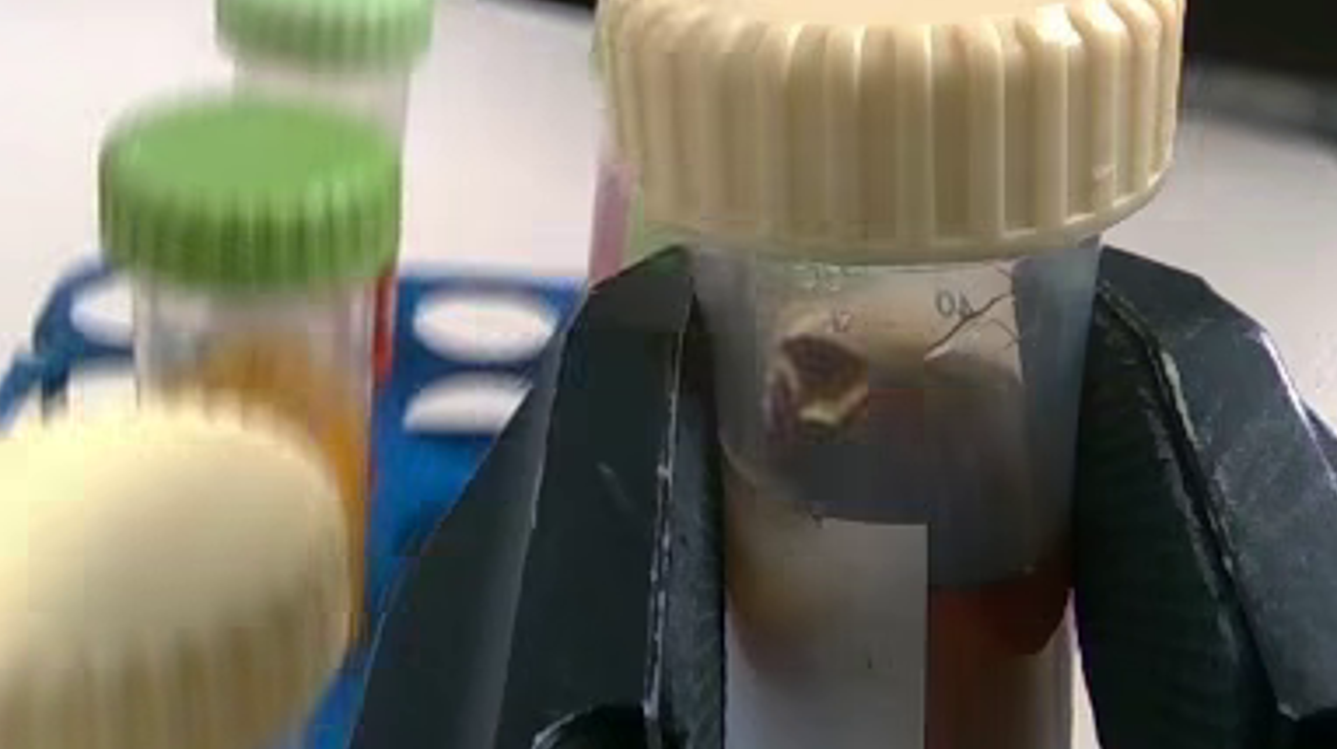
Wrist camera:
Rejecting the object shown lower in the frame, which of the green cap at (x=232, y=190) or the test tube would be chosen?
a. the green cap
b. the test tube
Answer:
a
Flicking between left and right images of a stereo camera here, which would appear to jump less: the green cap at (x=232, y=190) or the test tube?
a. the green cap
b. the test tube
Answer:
a
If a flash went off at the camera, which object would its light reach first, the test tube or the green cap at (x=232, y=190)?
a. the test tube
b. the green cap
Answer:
a
